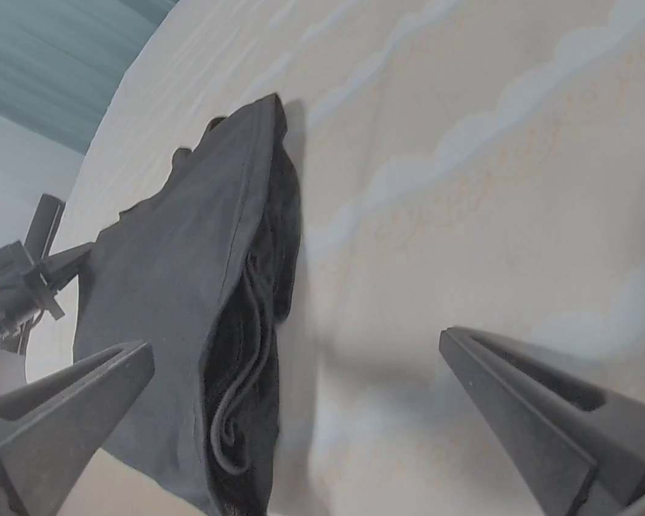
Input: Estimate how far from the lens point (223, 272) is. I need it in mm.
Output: The camera is 140mm from point (223, 272).
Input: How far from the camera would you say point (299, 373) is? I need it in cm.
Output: I'd estimate 13.0cm.
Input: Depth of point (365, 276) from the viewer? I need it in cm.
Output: The depth is 12.2cm.
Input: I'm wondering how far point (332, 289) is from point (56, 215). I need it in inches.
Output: Straight line: 105.4in.
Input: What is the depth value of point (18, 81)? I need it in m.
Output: Close to 1.312m.
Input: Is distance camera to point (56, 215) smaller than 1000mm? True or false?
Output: false
